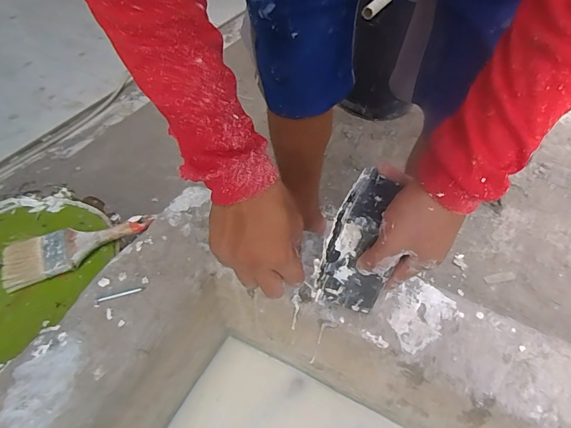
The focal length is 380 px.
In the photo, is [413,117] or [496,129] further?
[413,117]

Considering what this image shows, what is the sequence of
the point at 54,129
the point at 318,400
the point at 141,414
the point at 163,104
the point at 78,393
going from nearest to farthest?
the point at 163,104 → the point at 78,393 → the point at 141,414 → the point at 318,400 → the point at 54,129

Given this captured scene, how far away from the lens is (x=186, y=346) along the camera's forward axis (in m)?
0.482

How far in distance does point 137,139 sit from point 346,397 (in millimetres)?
810

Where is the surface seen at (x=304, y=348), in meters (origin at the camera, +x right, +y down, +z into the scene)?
(0.027, 0.180, 0.500)

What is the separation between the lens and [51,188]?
0.913 m

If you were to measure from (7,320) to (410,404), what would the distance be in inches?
20.38

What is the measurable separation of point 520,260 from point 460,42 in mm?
586

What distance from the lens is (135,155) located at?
97.2cm

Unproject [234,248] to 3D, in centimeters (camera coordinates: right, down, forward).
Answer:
(-4.4, 3.1, 33.4)

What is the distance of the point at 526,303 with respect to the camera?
75.4 centimetres

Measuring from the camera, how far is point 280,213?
1.085ft

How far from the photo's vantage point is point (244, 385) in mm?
575

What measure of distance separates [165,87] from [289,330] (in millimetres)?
329

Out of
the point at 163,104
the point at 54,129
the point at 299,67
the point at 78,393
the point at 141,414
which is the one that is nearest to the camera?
the point at 163,104

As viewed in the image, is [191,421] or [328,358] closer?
[328,358]

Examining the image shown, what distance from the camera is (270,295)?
0.360 m

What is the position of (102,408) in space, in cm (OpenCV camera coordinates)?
(-17.3, 18.4, 35.8)

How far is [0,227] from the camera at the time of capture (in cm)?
58.8

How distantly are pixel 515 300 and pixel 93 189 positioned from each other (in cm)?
97.0

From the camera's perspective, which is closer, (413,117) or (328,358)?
(328,358)

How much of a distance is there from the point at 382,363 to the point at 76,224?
485 millimetres

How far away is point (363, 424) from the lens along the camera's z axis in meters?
0.542
